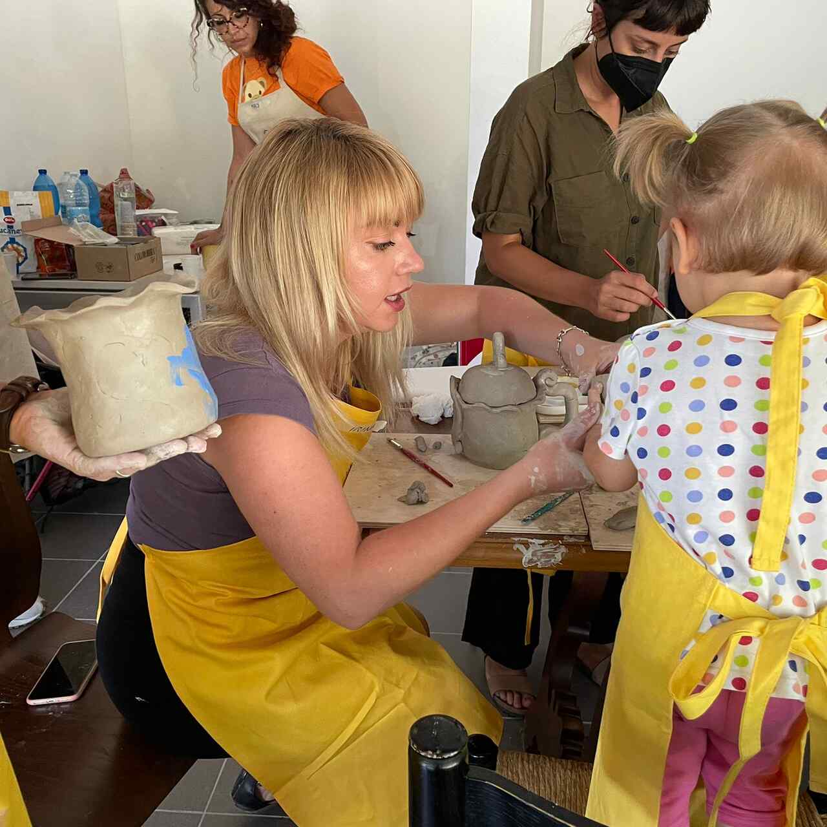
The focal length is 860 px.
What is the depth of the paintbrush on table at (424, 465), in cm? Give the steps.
Edges: (387, 438), (453, 486)
True span ≈ 16.2 cm
Span in pixels = √((453 - 387)² + (486 - 438)²) = 82 px
Distance from the camera = focal length × true span / span in pixels = 860 × 16.2 / 82 = 169.9 cm
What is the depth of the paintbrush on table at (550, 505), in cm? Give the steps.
Edges: (523, 523), (571, 491)
True span ≈ 10.1 cm
Span in pixels = √((571 - 523)² + (523 - 491)²) = 58 px
Distance from the camera = focal length × true span / span in pixels = 860 × 10.1 / 58 = 149.8 cm
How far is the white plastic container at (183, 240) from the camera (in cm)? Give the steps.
Edges: (153, 230), (215, 227)
True span ≈ 30.4 cm
Span in pixels = √((215 - 153)² + (230 - 227)²) = 62 px
Distance from the camera = focal length × true span / span in pixels = 860 × 30.4 / 62 = 421.7 cm
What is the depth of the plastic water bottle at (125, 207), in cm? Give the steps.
Edges: (123, 168), (126, 238)
True span ≈ 32.5 cm
Span in pixels = √((126 - 123)² + (238 - 168)²) = 70 px
Distance from the camera = focal length × true span / span in pixels = 860 × 32.5 / 70 = 399.3 cm
